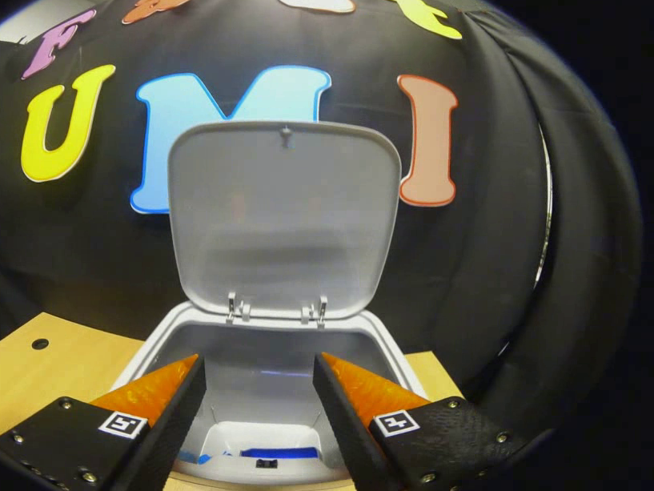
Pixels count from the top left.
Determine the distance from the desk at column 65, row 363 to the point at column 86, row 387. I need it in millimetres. 111
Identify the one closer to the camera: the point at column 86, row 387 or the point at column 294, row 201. point at column 294, row 201
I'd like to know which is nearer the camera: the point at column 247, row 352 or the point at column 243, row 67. point at column 247, row 352
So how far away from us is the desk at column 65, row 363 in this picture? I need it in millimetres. 272
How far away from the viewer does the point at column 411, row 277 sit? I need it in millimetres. 505
